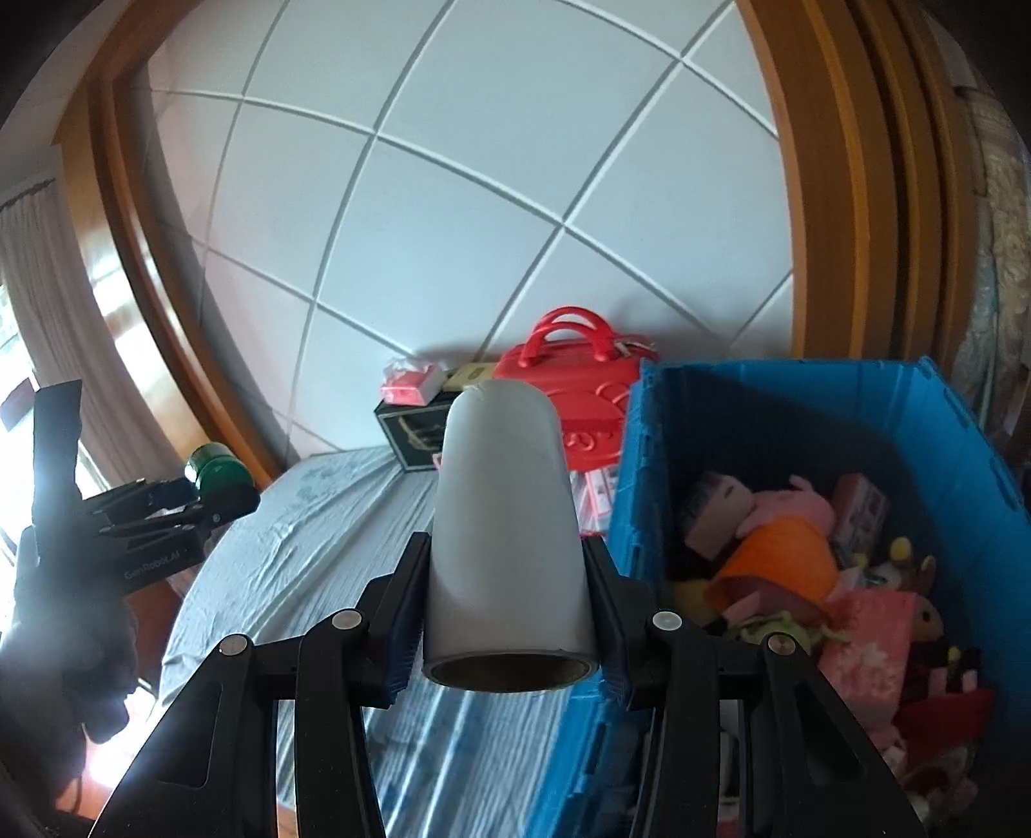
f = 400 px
### How broad is the white roll? Roughly is fine.
41 mm

### Estimate how far from the lens the green tin is. Roughly is fine.
195 mm

